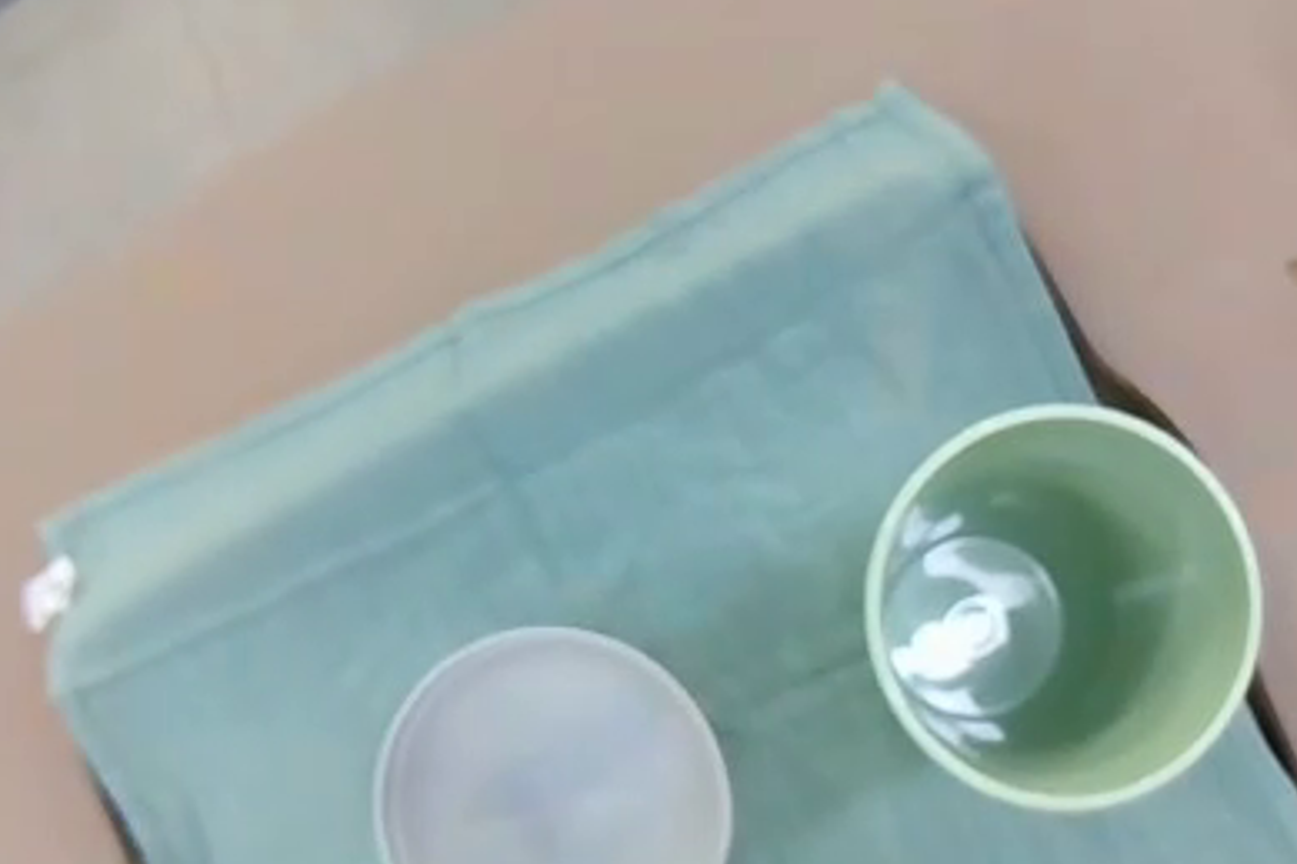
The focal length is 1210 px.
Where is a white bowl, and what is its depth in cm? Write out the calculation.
Pixel: (551, 805)
Opposite edges: (375, 810), (731, 810)
Apparent span = 731 - 375 = 356 px
Actual span ≈ 11.5 cm
Distance from the camera = focal length * actual span / apparent span = 1210 * 11.5 / 356 = 39.1 cm
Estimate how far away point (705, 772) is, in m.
0.39
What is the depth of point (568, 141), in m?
0.42
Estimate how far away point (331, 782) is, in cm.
40.3
